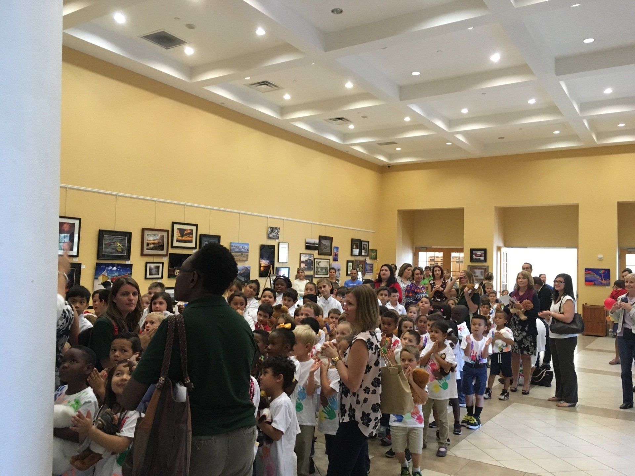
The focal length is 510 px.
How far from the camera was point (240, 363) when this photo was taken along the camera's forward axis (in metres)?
2.20

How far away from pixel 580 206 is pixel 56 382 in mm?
16358

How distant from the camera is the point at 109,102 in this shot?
982 cm

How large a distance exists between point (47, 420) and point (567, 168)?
1737 centimetres

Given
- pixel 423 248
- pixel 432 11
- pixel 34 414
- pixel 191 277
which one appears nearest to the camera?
pixel 34 414

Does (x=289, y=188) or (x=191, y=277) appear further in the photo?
(x=289, y=188)

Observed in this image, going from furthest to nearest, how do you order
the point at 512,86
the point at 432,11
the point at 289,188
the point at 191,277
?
the point at 289,188 → the point at 512,86 → the point at 432,11 → the point at 191,277

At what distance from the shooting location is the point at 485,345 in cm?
627

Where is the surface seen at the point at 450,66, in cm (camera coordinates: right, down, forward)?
(289, -372, 1094)

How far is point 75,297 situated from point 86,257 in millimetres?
5077

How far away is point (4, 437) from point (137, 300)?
94.9 inches

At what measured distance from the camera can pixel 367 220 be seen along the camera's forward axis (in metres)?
18.7

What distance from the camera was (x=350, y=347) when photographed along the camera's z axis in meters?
3.21

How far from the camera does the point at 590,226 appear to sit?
629 inches

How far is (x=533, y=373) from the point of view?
28.6 feet

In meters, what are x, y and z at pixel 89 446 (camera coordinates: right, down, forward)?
(-1.22, 1.11, 2.69)

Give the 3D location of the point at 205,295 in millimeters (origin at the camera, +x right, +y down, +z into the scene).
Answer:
(-491, 254, 2225)

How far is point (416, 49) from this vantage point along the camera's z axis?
10078 millimetres

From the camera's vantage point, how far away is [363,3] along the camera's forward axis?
8.39m

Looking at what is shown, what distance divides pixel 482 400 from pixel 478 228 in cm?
1238

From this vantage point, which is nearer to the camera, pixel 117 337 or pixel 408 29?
pixel 117 337

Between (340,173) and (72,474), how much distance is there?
48.4 ft
